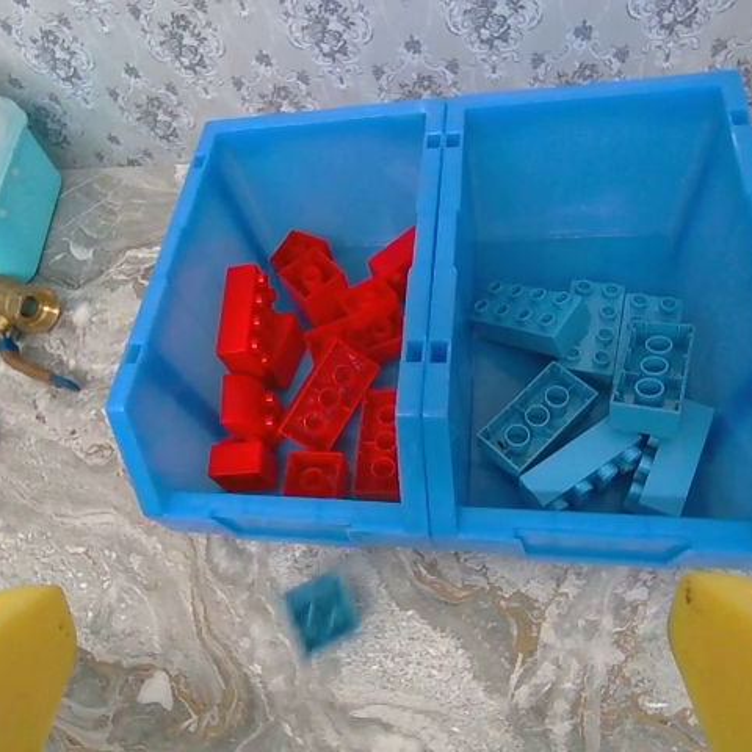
Pulling the longer blue brick @ (603, 453) to centre it in the picture: is the trailing edge its right or left side? Right.
If the robot exchanged the positions of the light blue brick @ (663, 478) and the small blue brick @ (544, 411), would the light blue brick @ (663, 478) appear on the left or right of the small blue brick @ (544, 411)? Left.
After releasing the light blue brick @ (663, 478), which way in the camera image should the wrist move to get to the small blue brick @ (544, 411), right or left? Left.
